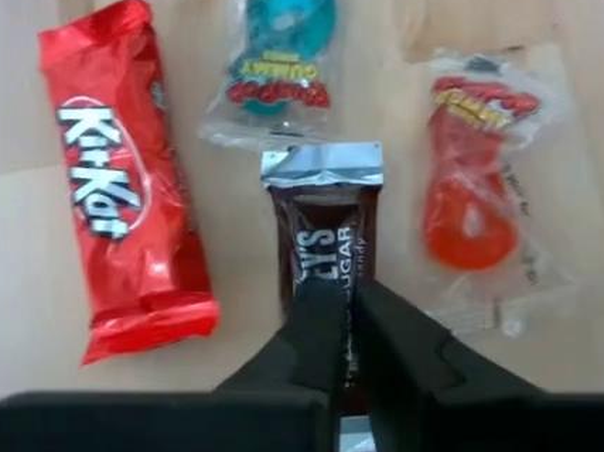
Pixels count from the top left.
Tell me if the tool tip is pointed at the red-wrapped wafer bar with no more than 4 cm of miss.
no
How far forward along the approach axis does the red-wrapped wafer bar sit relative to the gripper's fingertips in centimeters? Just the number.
1
